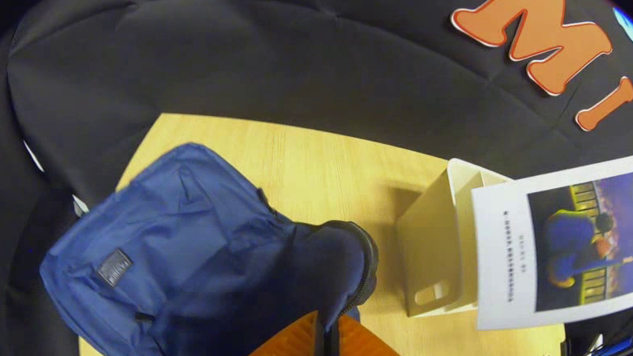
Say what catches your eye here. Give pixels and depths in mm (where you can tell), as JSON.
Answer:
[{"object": "rigid cream bookshelf", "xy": [433, 240], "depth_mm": 371}, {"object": "glossy flat book", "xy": [570, 240]}, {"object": "smooth wooden table", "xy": [322, 158], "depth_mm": 577}]

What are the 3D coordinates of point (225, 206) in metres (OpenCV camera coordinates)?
(-0.119, 0.040, 0.324)

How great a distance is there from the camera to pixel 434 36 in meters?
0.357

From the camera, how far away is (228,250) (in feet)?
0.983

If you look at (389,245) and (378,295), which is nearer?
(378,295)

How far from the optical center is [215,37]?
1.217 feet

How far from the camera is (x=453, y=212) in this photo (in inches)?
13.42

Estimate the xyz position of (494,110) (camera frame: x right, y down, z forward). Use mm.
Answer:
(417, -200, 496)

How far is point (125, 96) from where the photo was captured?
0.428 metres

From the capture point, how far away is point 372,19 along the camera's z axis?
0.345 m

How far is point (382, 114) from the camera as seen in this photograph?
0.562 m

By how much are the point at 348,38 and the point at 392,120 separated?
0.258m

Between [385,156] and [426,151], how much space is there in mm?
144

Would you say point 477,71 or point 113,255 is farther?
point 477,71

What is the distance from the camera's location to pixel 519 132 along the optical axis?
1.767 feet

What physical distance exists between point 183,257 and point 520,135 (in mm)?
813

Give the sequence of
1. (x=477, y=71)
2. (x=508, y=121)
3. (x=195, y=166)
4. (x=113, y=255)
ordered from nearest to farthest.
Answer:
1. (x=113, y=255)
2. (x=195, y=166)
3. (x=477, y=71)
4. (x=508, y=121)

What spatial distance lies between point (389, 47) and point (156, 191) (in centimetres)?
44.4
